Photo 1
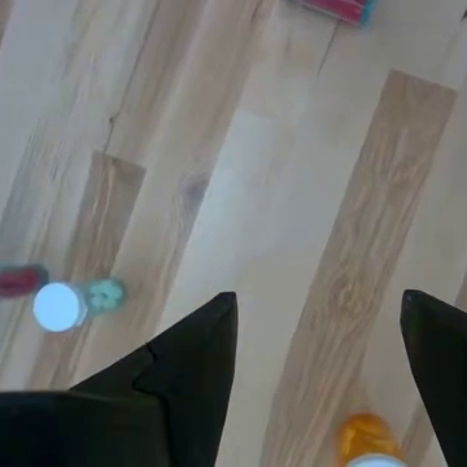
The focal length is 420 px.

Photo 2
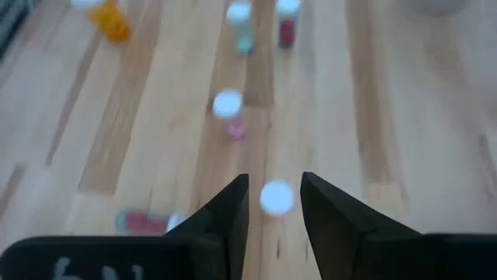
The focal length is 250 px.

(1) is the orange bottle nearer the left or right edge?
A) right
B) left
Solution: B)
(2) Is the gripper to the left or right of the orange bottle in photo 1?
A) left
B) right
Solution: A)
